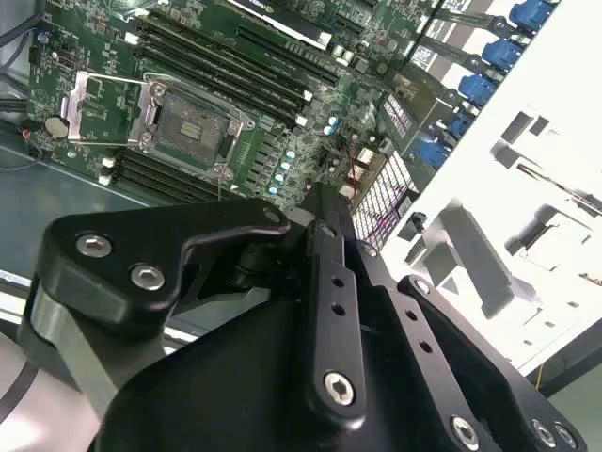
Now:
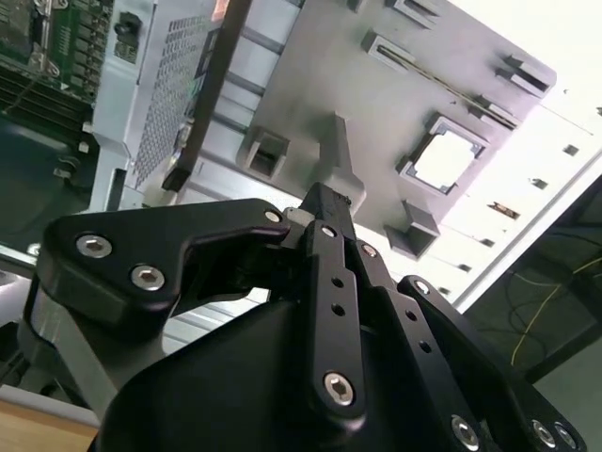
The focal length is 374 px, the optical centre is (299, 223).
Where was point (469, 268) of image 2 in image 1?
[553, 325]
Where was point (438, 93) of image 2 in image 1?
[555, 194]
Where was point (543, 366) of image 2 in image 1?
[560, 375]
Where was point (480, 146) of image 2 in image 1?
[586, 235]
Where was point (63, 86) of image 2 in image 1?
[233, 186]
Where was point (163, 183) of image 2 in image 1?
hidden
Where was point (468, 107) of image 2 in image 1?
[578, 204]
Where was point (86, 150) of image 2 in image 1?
hidden
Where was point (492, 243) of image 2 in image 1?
[577, 305]
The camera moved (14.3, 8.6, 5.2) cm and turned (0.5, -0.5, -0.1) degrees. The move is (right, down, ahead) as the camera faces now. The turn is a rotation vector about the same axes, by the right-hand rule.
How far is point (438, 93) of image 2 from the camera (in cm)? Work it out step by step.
In image 1: (555, 194)
Lens distortion: small
With the camera's turn undone = (555, 194) rotated by (-0.5, 0.5, 0.1) degrees = (560, 198)
Disparity in x = 560 - 438 = 122 px
Pixels from centre = 560 - 299 = 261 px
Depth = (focal length · move right - pixels from centre · move ahead) / disparity = (374 · 14.3 - 261 · 5.2) / 122 = (5348.2 - 1357.2) / 122 = 3991 / 122 = 32.7 cm
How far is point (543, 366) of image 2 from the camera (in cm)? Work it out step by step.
In image 1: (560, 375)
Lens distortion: small
With the camera's turn undone = (560, 375) rotated by (-0.5, 0.5, 0.1) degrees = (566, 380)
Disparity in x = 566 - 543 = 23 px
Pixels from centre = 566 - 299 = 267 px
Depth = (focal length · move right - pixels from centre · move ahead) / disparity = (374 · 14.3 - 267 · 5.2) / 23 = (5348.2 - 1388.4) / 23 = 3959.8 / 23 = 172.2 cm
